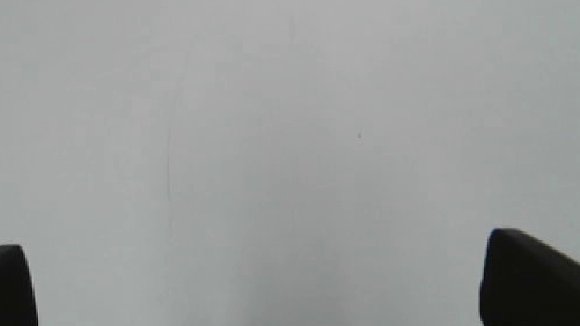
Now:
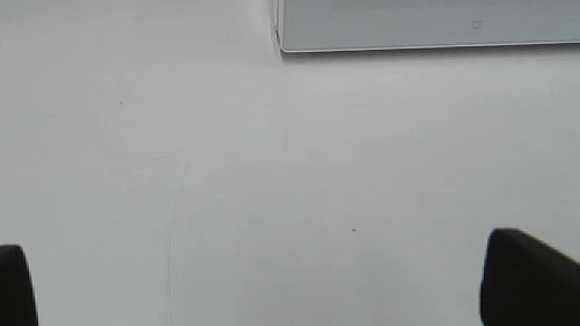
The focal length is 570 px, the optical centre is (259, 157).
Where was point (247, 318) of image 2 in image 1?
[243, 221]
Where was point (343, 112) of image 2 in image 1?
[356, 2]
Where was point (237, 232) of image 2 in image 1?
[236, 132]
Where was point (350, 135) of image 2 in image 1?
[362, 29]
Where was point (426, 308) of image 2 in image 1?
[429, 217]
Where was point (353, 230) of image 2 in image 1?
[359, 134]
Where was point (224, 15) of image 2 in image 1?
out of view
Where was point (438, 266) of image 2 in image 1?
[444, 175]
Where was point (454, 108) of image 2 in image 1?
[478, 2]
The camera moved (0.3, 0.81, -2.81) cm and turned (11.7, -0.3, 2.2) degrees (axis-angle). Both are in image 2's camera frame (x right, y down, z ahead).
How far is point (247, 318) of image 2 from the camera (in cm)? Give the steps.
In image 1: (243, 221)
Lens distortion: small
Without the rotation = (243, 221) rotated by (-11.7, 0.3, -2.2) degrees = (250, 344)
Parallax in y = 344 - 318 = 26 px
Pixels from centre = 344 - 157 = 187 px
Depth = (focal length * move down - pixels from centre * move ahead) / parallax = (570 * 0.81 - 187 * (-2.81)) / 26 = (461.7 - (-525.47)) / 26 = 987.17 / 26 = 38.0 cm
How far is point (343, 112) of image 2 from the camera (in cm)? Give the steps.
In image 1: (356, 2)
Lens distortion: small
Without the rotation = (356, 2) rotated by (-11.7, 0.3, -2.2) degrees = (352, 118)
Parallax in x = 352 - 343 = 9 px, too small to triangulate
Depth ≈ 49.7 cm
